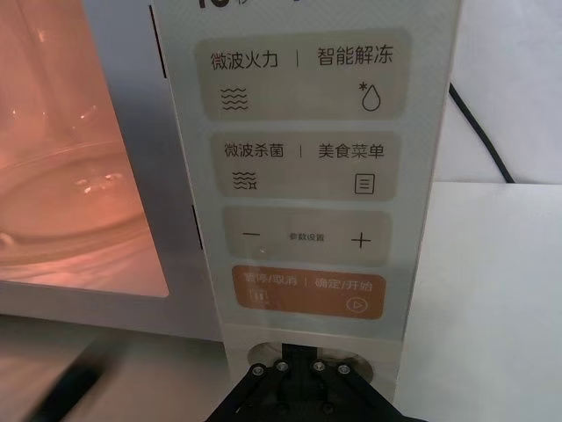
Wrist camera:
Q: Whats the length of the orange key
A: Around 58 millimetres, longest side.
